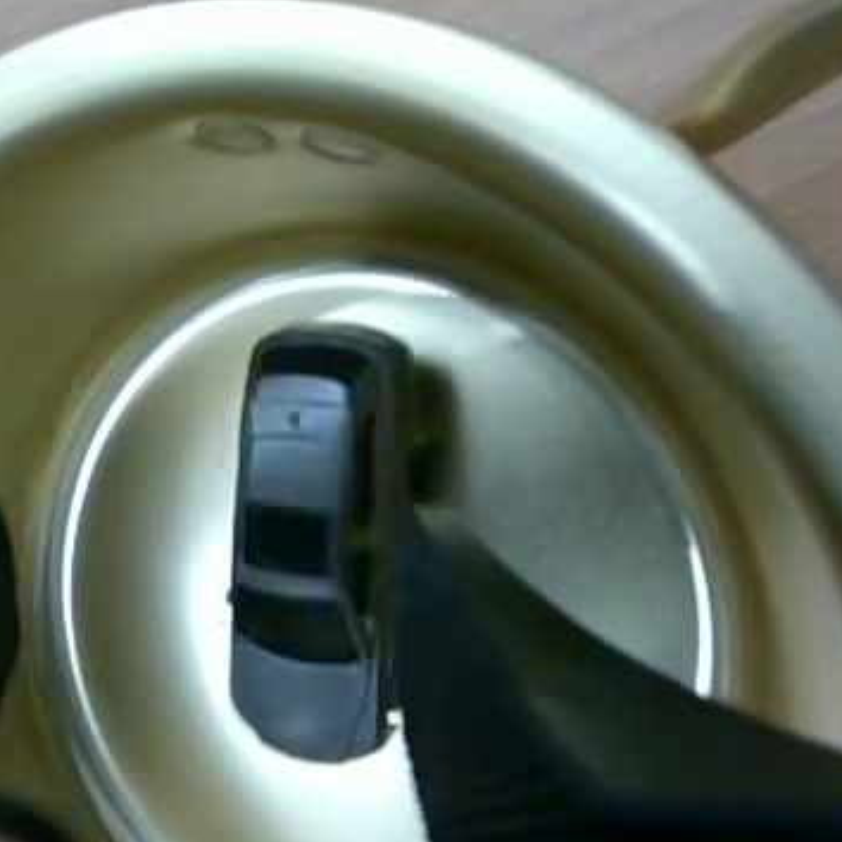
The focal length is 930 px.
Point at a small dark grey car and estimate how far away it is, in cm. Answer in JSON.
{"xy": [315, 576], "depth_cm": 12.1}
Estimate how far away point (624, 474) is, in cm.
14.0
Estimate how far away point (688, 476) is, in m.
0.134
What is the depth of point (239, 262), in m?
0.159
